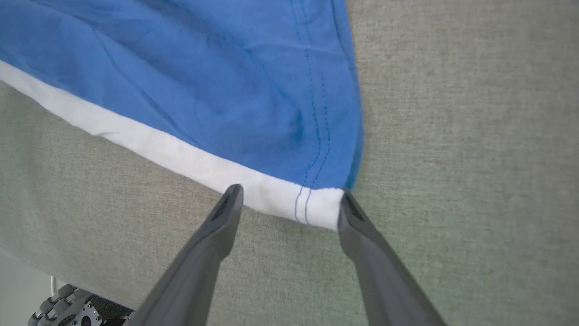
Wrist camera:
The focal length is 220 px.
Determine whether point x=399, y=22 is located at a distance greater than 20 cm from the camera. Nope.
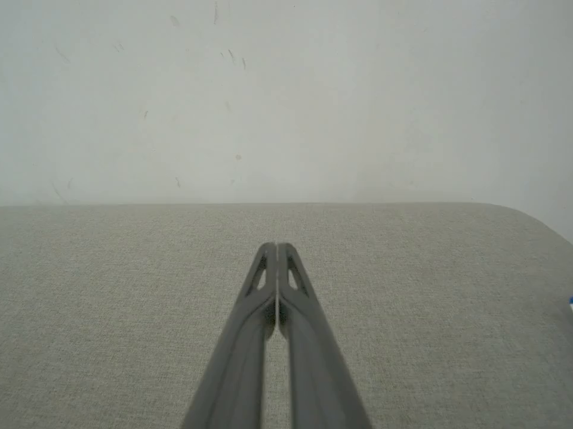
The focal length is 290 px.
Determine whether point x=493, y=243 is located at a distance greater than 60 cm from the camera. Nope.
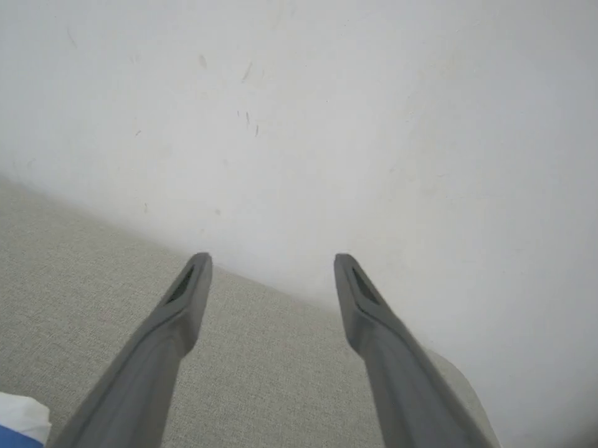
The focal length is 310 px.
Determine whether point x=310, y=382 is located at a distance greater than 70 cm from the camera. Nope.
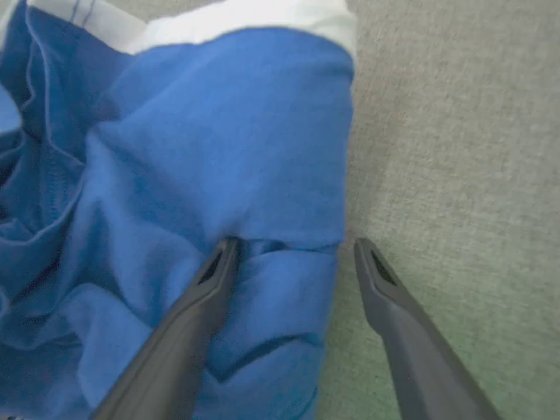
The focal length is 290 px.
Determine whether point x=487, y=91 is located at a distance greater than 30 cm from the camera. Nope.
